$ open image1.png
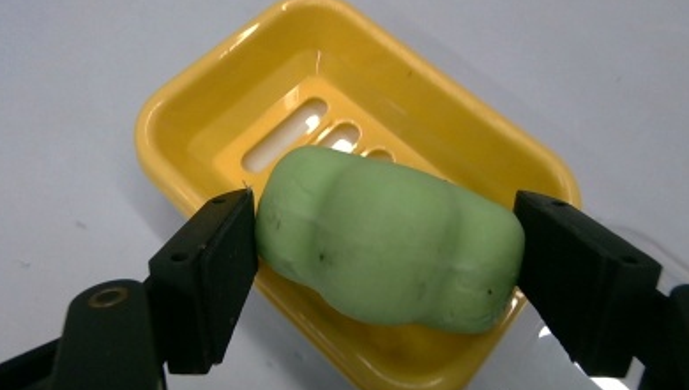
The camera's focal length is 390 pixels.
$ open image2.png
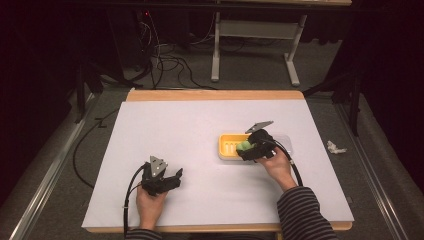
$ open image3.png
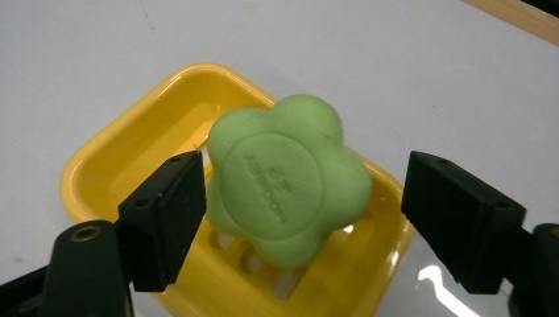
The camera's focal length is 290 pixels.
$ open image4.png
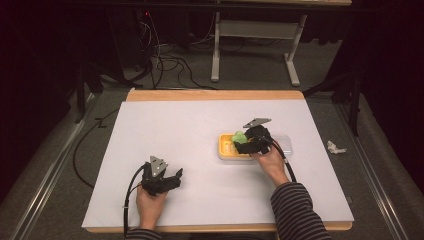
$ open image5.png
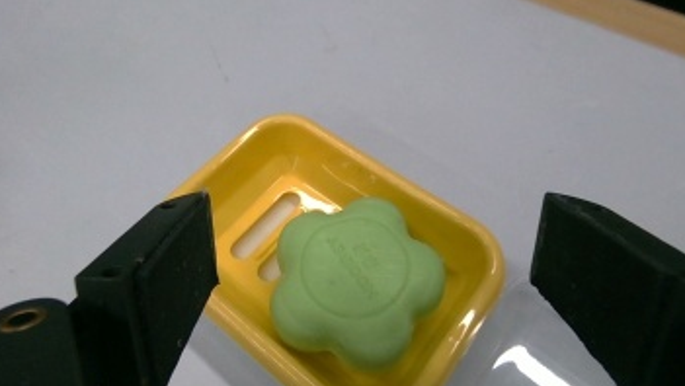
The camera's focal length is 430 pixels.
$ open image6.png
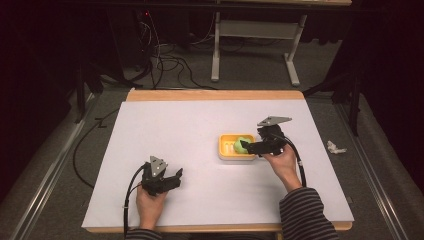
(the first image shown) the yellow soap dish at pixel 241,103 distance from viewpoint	150 mm
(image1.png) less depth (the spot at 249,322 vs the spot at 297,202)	the spot at 297,202
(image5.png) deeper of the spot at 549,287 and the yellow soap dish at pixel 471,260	the yellow soap dish at pixel 471,260
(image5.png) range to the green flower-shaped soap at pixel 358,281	146 mm
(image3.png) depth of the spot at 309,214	97 mm
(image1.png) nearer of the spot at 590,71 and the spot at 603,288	the spot at 603,288
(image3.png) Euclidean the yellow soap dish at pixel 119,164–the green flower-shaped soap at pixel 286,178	83 mm
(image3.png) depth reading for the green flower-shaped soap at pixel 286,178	97 mm
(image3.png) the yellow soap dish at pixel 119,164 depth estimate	131 mm
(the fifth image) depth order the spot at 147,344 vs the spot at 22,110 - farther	the spot at 22,110
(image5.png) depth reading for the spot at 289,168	216 mm
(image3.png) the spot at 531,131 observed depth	186 mm
